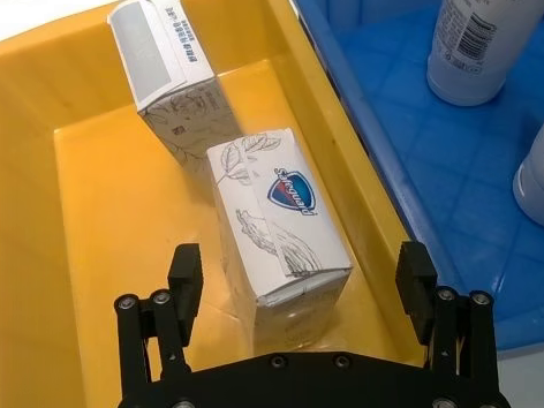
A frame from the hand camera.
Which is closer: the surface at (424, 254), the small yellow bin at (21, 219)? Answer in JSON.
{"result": "surface at (424, 254)"}
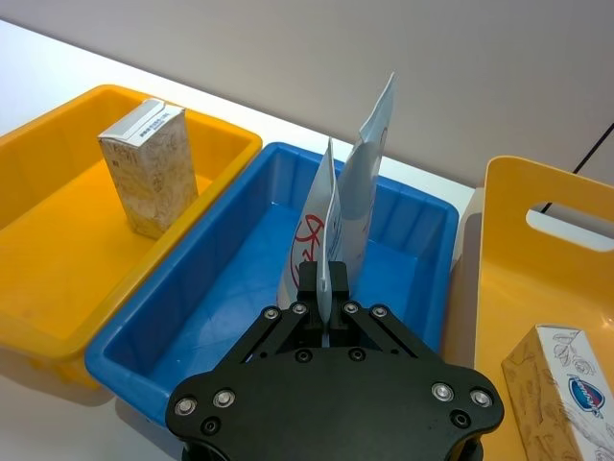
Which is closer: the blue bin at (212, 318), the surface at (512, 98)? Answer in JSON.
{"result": "blue bin at (212, 318)"}
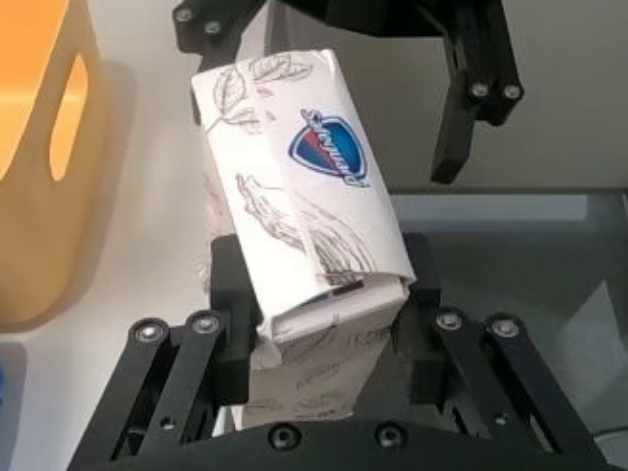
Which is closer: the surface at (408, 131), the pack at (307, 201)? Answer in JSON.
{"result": "pack at (307, 201)"}
